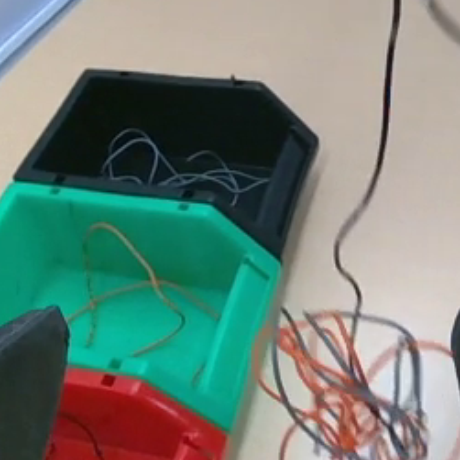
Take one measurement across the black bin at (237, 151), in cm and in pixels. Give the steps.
Physical size ~ 18.2 cm
Edge pixels: (60, 108), (304, 180)
Apparent size = sqrt((304 - 60)**2 + (180 - 108)**2) = 254 px
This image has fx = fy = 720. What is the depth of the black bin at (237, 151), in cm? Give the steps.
Depth = focal length * physical size / apparent size = 720 * 18.2 / 254 = 51.6 cm
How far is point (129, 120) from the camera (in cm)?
56.2
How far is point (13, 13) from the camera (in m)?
0.72
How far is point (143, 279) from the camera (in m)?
0.50
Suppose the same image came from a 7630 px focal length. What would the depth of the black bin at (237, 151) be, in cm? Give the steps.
Depth = focal length * physical size / apparent size = 7630 * 18.2 / 254 = 546.7 cm
